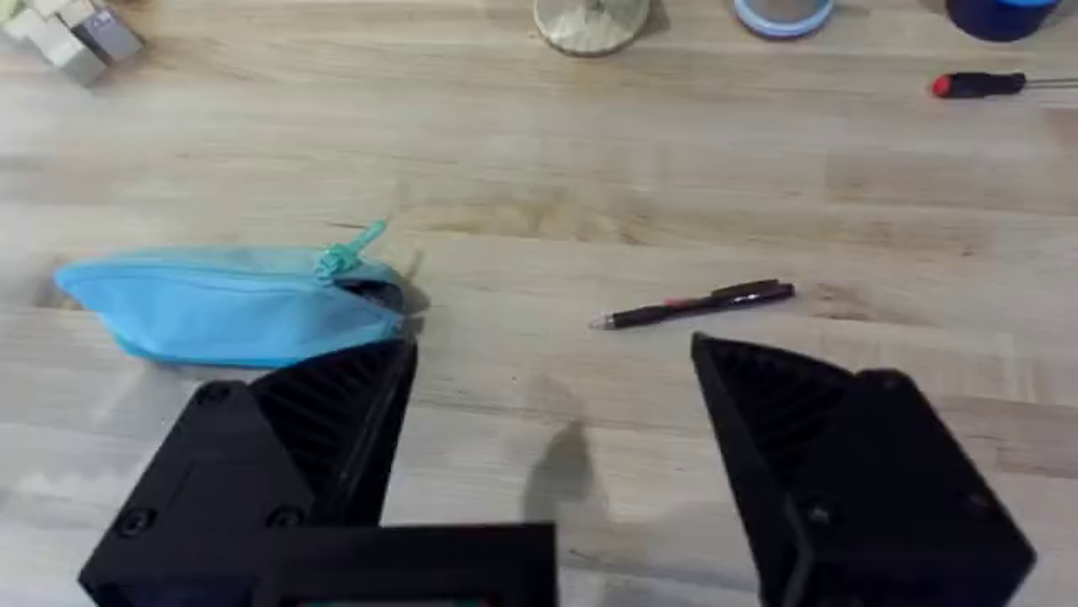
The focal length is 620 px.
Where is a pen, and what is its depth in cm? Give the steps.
Pixel: (694, 304)
Edges: (593, 322), (793, 286)
Apparent size = √((793 − 593)² + (322 − 286)²) = 203 px
Physical size ≈ 14.2 cm
Distance = focal length × physical size / apparent size = 620 × 14.2 / 203 = 43.4 cm
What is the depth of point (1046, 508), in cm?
37.3
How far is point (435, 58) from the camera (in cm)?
54.4
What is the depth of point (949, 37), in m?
0.495
